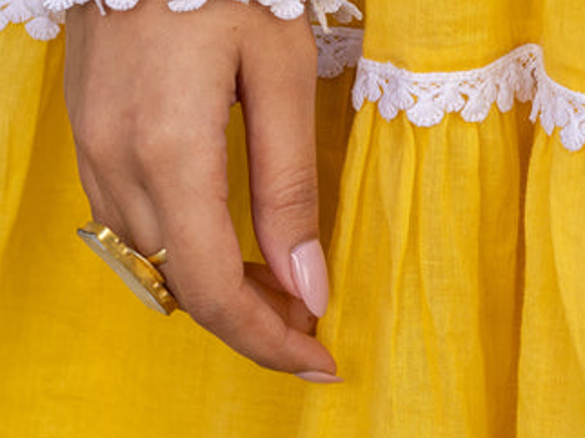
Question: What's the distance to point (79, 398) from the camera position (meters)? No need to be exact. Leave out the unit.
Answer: 1.05

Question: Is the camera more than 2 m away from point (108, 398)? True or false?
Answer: false

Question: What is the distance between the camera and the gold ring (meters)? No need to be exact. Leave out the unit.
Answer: 0.92

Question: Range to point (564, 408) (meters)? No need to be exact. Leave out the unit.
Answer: 0.93

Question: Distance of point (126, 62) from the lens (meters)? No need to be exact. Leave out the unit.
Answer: 0.90

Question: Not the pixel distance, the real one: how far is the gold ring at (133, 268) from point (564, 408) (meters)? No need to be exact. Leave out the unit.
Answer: 0.14

